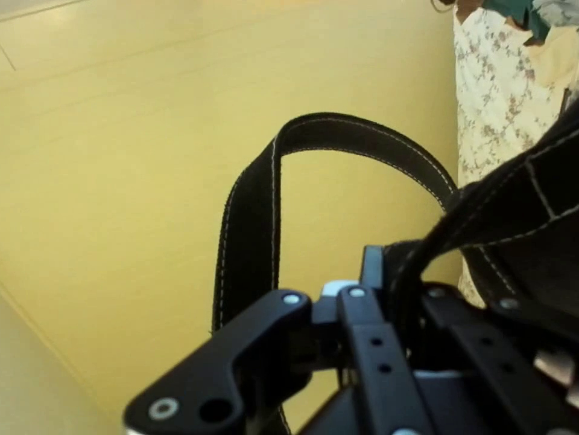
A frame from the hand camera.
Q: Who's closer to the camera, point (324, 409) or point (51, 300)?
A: point (324, 409)
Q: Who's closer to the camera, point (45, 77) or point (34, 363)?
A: point (45, 77)
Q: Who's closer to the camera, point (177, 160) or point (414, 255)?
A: point (414, 255)
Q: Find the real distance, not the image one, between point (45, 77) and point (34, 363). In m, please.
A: 0.96
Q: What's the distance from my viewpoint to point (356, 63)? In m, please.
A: 1.35
